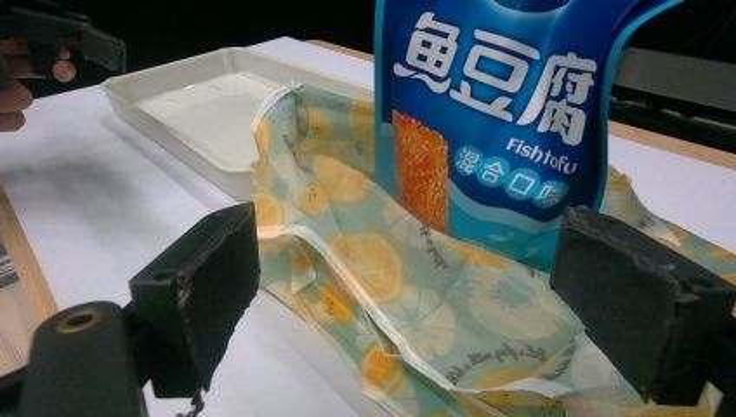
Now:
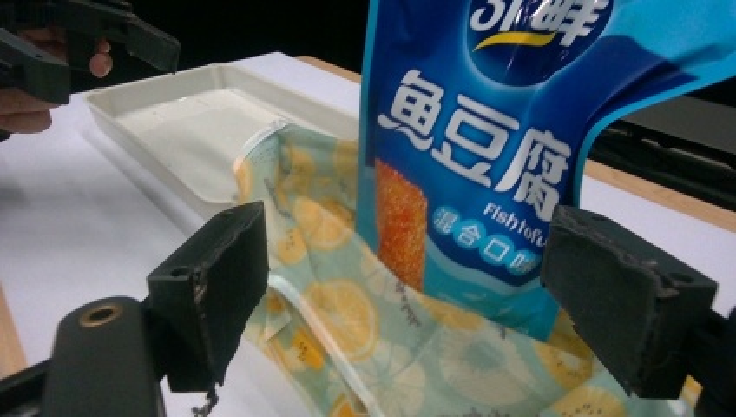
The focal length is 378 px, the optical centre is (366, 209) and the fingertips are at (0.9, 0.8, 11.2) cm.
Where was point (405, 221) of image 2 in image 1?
[425, 169]
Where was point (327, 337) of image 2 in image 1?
[354, 284]
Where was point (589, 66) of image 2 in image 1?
out of view
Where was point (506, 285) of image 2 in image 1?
[533, 222]
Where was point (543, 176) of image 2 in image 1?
[567, 99]
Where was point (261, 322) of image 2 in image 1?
[287, 279]
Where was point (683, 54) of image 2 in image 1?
out of view
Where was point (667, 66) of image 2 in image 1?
out of view
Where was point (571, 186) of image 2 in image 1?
[599, 103]
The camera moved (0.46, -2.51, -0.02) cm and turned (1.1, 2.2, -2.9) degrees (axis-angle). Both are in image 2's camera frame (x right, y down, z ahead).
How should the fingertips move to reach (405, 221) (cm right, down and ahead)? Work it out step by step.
Match in image 1: (425, 169)
Lens distortion: small
With the camera's turn undone = (425, 169) rotated by (-1.1, -2.2, 2.9) degrees = (412, 179)
Shift in y = 179 − 221 = -42 px
Pixels from centre = 179 − 209 = -30 px
Depth = (focal length × move down − pixels from centre × move ahead) / shift = (378 × (-2.51) − (-30) × (-0.02)) / (-42) = (-948.78 − 0.6) / (-42) = -949.38 / (-42) = 22.6 cm
Right of the camera = (x − centre x) × depth / focal length = (405 − 366) × 22.6 / 378 = 2.3 cm
Down from the camera = (y − centre y) × depth / focal length = (221 − 209) × 22.6 / 378 = 0.7 cm
From the fingertips = (right, down, depth) − fingertips = (2.3, 0.7, 22.6) − (0.9, 0.8, 11.2) = (1.4, -0.1, 11.4) cm
Between the fingers? no
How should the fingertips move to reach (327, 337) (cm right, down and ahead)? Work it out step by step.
Match in image 1: (354, 284)
Lens distortion: small
With the camera's turn undone = (354, 284) rotated by (-1.1, -2.2, 2.9) degrees = (335, 291)
Shift in y = 291 − 337 = -46 px
Pixels from centre = 291 − 209 = 82 px
Depth = (focal length × move down − pixels from centre × move ahead) / shift = (378 × (-2.51) − 82 × (-0.02)) / (-46) = (-948.78 − (-1.64)) / (-46) = -947.14 / (-46) = 20.6 cm
Right of the camera = (x − centre x) × depth / focal length = (327 − 366) × 20.6 / 378 = -2.1 cm
Down from the camera = (y − centre y) × depth / focal length = (337 − 209) × 20.6 / 378 = 7.0 cm
From the fingertips = (right, down, depth) − fingertips = (-2.1, 7.0, 20.6) − (0.9, 0.8, 11.2) = (-3.0, 6.2, 9.4) cm
Between the fingers? no
